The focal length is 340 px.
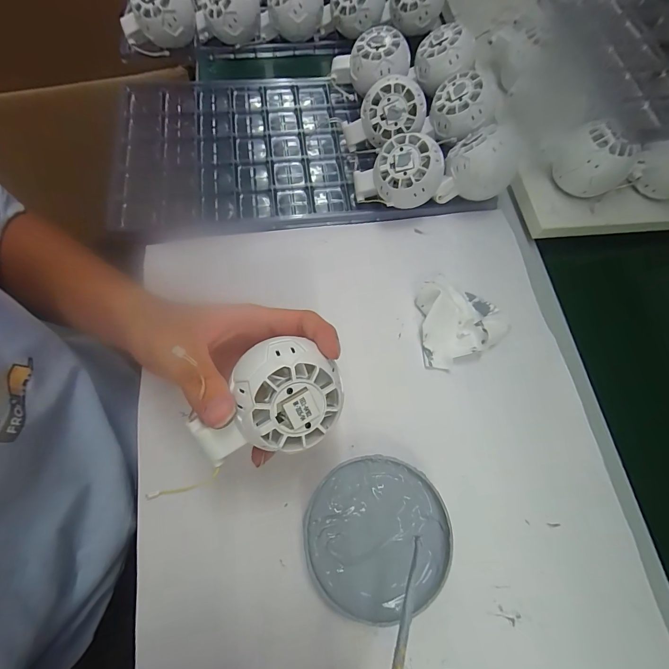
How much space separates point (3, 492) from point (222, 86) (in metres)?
0.429

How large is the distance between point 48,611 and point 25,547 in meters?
0.056

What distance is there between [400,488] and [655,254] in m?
0.781

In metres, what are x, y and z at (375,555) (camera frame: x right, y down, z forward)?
(0.029, 0.154, 0.236)

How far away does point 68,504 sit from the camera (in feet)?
0.881

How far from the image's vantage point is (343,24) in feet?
1.313

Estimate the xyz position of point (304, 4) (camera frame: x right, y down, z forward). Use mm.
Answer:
(-34, -370, 379)

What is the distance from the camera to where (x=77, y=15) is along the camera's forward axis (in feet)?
1.883

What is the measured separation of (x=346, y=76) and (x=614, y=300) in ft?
2.457

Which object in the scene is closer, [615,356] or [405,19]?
[405,19]

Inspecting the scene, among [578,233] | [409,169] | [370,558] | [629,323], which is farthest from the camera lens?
[629,323]

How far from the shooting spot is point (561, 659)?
22.6 centimetres

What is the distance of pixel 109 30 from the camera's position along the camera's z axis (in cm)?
58.4

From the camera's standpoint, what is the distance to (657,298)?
0.707m

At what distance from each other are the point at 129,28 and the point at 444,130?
0.373m

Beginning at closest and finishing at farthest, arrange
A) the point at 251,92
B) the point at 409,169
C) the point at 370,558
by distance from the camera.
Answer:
the point at 370,558 → the point at 409,169 → the point at 251,92

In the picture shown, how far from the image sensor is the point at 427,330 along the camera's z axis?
0.292 metres

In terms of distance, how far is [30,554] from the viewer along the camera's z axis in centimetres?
24.1

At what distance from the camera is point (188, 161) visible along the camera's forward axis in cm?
35.5

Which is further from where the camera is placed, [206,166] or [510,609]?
[206,166]

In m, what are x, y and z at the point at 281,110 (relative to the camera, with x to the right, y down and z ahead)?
(-0.060, -0.252, 0.381)

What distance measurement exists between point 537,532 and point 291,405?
22.1 cm

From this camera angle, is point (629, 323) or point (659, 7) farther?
point (629, 323)
